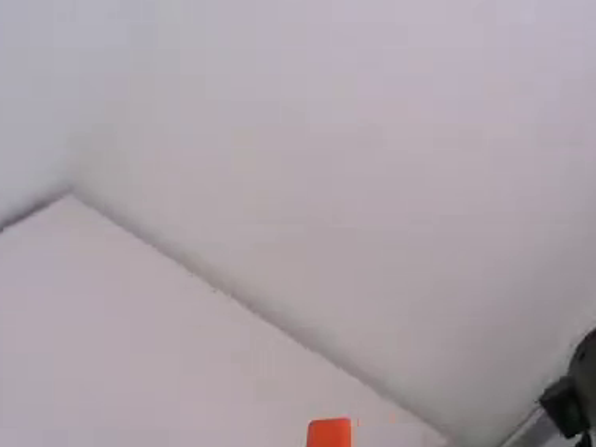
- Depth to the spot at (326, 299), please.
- About 92.7 cm
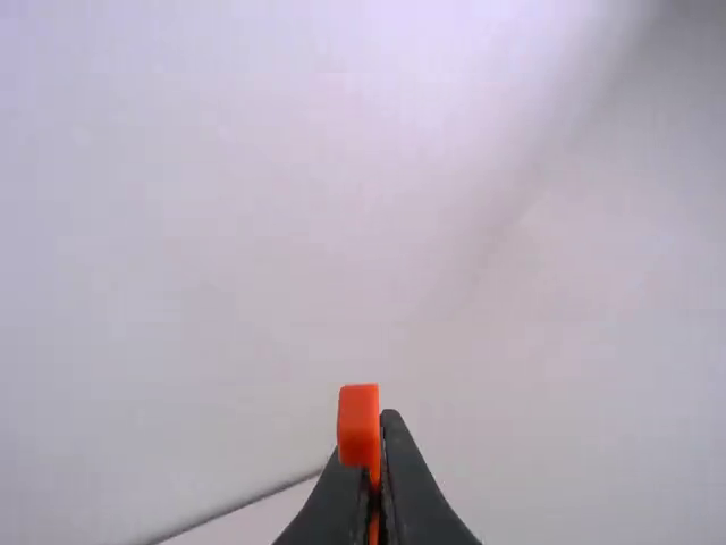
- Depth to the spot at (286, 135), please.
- About 40.5 cm
